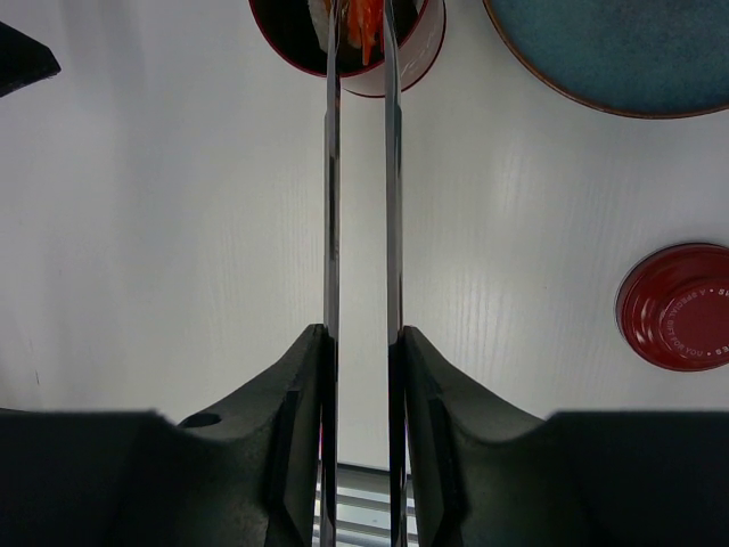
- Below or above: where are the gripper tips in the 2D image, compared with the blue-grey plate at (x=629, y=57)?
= below
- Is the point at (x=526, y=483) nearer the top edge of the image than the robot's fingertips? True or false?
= false
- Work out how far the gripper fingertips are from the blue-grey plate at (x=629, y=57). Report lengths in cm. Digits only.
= 22.6
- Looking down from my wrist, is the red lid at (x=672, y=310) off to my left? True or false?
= false
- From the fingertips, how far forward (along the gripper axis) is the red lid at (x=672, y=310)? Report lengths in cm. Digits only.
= 7.6
